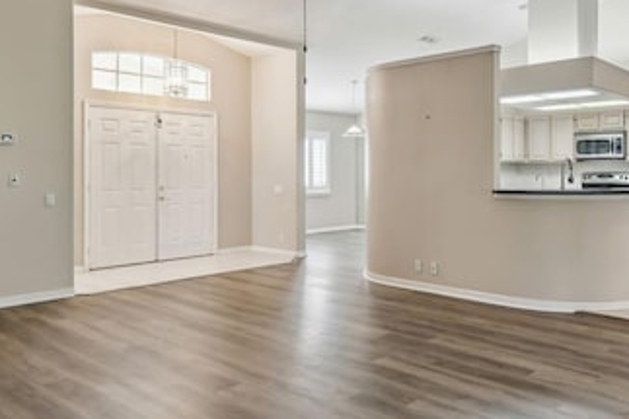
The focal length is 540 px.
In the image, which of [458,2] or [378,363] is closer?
[378,363]

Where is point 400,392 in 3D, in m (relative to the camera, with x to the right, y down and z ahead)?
(0.52, 1.06, 3.17)

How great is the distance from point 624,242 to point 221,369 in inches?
142

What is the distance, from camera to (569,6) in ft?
17.8

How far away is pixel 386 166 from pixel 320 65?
3.55 metres

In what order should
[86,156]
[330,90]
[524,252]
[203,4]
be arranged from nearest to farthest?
[524,252] < [203,4] < [86,156] < [330,90]

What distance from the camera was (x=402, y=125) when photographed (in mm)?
5970

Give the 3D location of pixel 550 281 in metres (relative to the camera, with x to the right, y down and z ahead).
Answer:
(2.20, 0.67, 4.76)

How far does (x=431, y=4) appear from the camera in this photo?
22.8 feet

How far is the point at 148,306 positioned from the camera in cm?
566

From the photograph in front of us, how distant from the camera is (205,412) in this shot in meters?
3.13

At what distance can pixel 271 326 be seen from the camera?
473cm

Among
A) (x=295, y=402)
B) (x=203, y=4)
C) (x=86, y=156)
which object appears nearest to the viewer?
(x=295, y=402)

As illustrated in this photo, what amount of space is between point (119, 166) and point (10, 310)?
2.89 m

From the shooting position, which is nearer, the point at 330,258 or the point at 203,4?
the point at 203,4

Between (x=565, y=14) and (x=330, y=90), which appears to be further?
(x=330, y=90)

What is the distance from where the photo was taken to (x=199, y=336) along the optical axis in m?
4.57

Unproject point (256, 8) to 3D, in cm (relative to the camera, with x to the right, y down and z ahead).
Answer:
(-68, -253, 691)

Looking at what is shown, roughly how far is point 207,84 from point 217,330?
16.8 feet

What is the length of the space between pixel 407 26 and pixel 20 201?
17.0ft

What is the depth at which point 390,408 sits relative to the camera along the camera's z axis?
297 centimetres

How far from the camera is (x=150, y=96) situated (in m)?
8.45

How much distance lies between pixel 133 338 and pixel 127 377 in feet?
2.93
